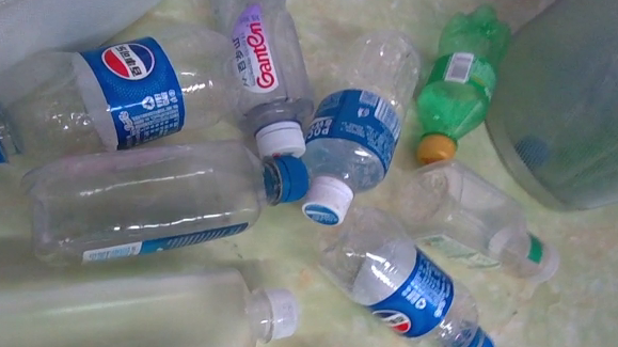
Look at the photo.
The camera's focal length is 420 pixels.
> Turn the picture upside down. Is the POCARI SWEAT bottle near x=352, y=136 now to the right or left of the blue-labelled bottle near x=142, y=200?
Left
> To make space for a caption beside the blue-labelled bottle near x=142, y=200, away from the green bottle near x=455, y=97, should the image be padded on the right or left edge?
Left
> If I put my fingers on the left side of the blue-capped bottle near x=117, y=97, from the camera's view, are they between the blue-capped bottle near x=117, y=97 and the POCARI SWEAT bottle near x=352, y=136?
No
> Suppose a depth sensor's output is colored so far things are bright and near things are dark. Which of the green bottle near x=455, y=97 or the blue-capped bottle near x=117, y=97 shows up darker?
The blue-capped bottle
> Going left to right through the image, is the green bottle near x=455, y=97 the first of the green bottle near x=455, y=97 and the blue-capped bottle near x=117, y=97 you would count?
No
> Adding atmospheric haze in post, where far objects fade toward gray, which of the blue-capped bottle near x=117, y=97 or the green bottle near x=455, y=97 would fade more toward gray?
The green bottle
